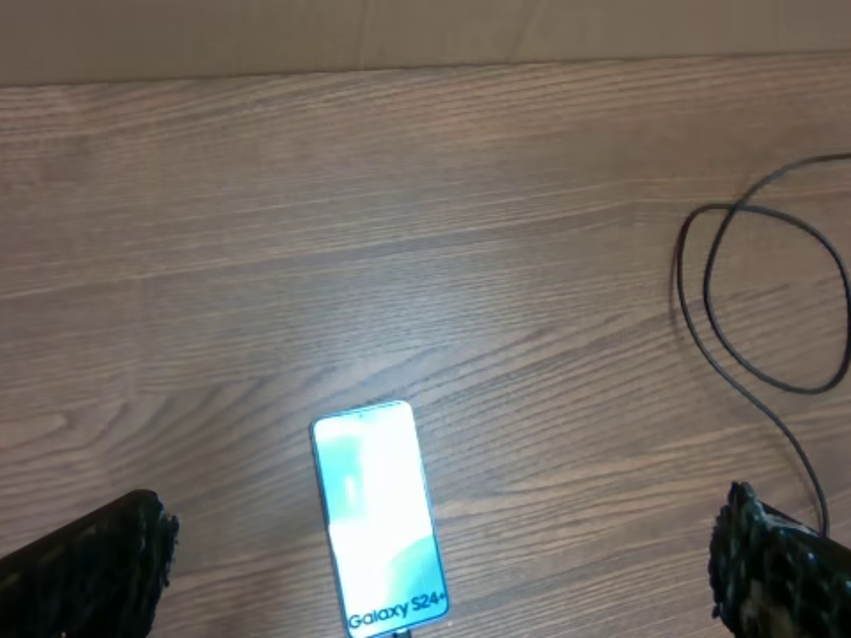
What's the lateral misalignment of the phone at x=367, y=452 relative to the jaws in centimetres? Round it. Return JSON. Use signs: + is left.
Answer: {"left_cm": 6}
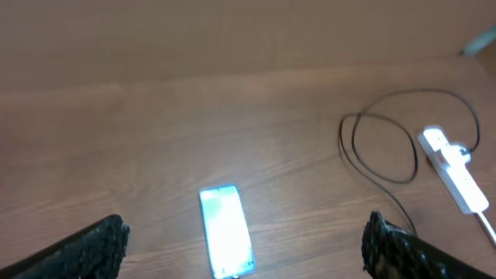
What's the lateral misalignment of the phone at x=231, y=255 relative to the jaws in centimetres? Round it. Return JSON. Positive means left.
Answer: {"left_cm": 3}
